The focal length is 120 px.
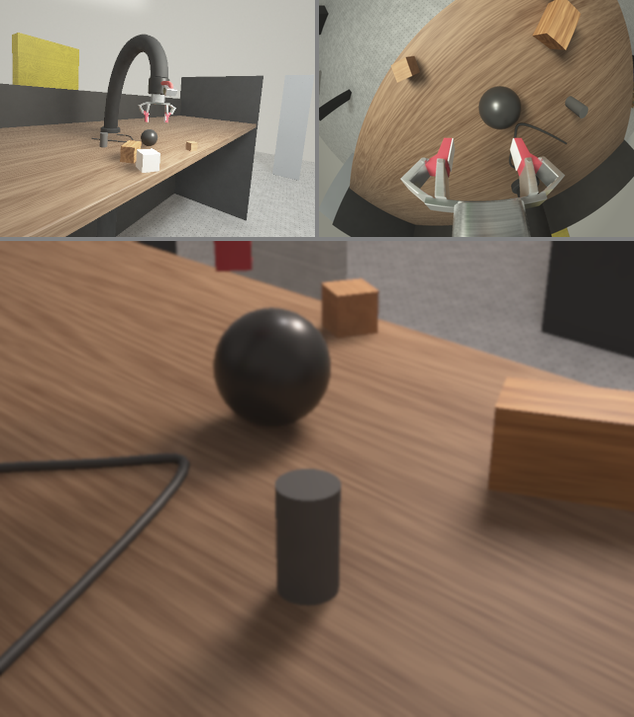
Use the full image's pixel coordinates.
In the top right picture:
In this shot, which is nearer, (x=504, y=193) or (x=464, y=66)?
(x=464, y=66)

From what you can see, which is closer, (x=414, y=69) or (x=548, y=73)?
(x=414, y=69)

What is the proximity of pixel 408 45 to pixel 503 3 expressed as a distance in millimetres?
153

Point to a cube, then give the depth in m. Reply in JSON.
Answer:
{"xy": [405, 68], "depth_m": 0.136}

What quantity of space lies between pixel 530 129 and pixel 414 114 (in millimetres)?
219

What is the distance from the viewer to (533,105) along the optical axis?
199 millimetres

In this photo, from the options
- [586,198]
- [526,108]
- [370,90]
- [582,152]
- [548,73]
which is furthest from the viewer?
[370,90]

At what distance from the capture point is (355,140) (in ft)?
4.772

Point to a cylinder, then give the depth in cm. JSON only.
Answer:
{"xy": [576, 107], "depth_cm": 16.3}

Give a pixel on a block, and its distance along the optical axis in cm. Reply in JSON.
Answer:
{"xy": [557, 24], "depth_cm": 9.7}

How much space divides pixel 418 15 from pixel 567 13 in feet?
3.889

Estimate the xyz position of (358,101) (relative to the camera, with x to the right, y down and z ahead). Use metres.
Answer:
(-1.573, -0.220, 1.106)

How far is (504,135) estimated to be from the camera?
0.752ft

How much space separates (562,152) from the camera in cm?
27.0

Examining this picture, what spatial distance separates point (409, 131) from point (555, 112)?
0.292m

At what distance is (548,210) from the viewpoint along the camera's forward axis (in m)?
0.412

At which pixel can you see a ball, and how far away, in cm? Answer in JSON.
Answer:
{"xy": [500, 107], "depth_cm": 13.8}

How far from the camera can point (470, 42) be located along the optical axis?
0.148m

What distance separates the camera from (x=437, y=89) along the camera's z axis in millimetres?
182

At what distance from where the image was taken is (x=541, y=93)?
0.188 meters

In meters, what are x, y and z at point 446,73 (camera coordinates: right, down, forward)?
(-0.043, -0.066, 0.170)
